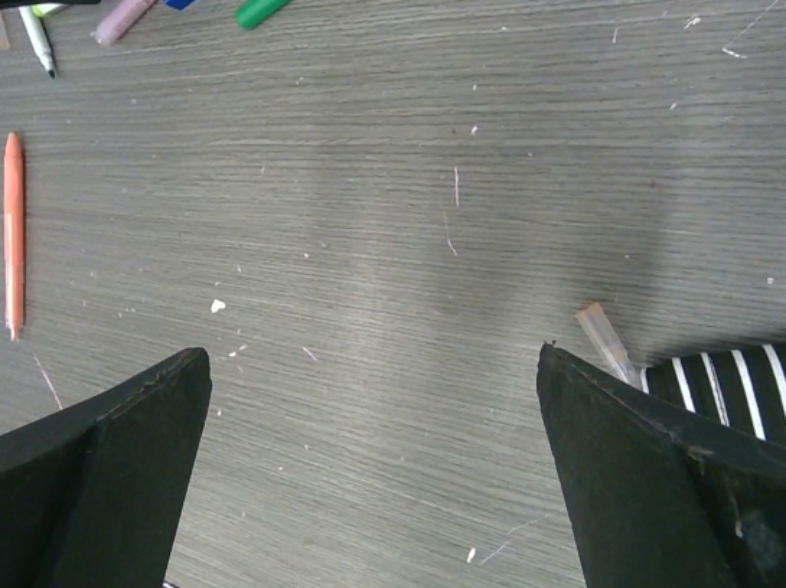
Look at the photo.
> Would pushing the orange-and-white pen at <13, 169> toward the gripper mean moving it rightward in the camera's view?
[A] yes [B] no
A
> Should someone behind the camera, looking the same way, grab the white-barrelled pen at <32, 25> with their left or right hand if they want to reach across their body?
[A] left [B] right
B
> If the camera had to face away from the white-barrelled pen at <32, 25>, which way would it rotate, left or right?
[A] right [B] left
A
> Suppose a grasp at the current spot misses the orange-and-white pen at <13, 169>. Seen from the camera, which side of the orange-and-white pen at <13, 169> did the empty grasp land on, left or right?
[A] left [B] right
B
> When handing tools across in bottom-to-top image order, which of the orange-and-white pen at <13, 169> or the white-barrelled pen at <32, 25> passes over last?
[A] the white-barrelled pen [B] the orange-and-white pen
A
